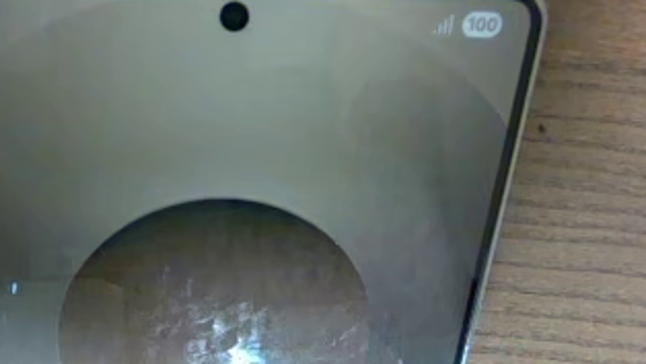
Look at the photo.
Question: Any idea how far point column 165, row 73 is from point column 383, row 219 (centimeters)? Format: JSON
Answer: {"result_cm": 4.0}

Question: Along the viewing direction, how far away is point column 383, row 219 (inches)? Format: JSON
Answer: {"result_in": 4.2}

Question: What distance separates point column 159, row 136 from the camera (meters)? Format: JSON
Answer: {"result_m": 0.094}

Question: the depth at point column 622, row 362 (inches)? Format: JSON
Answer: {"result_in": 5.1}

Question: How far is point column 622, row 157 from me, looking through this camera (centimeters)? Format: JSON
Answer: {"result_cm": 11.3}

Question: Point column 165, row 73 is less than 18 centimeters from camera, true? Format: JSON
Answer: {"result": true}

